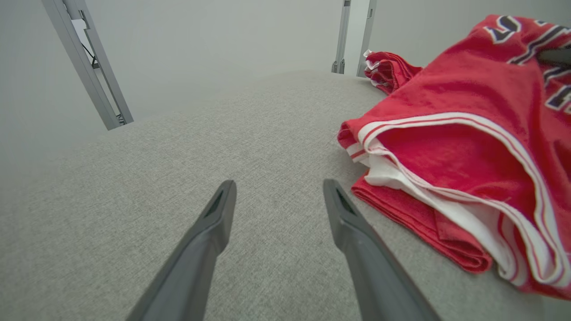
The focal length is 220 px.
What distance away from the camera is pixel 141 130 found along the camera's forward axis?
27.1 centimetres

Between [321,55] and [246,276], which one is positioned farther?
[321,55]

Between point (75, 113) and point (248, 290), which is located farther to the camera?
point (75, 113)

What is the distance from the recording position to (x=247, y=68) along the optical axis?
752 mm

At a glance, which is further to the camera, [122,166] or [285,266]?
[122,166]

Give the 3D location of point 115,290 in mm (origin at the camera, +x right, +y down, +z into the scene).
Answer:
(-94, 67, 117)

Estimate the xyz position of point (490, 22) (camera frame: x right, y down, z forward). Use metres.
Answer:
(0.177, -0.128, 0.176)

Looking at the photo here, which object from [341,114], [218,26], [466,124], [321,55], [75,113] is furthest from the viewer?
[321,55]

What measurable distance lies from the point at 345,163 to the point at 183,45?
1.935ft

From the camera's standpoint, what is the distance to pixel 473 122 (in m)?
0.152

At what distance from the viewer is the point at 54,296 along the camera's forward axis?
113 millimetres

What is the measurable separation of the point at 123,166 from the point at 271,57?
73.3 cm

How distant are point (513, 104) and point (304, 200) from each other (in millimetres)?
170

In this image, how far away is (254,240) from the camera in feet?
0.473

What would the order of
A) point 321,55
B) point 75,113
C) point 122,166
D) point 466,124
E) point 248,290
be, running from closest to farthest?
point 248,290
point 466,124
point 122,166
point 75,113
point 321,55

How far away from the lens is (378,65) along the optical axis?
370 millimetres

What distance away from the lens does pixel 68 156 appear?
0.227 m

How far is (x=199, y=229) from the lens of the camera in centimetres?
7.4

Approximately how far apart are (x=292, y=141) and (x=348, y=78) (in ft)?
0.971

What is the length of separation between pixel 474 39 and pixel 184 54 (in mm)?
633

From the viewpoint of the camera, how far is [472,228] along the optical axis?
14.0cm

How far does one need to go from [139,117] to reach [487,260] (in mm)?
706

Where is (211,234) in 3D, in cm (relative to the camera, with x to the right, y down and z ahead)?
(-2.5, 2.2, 7.4)
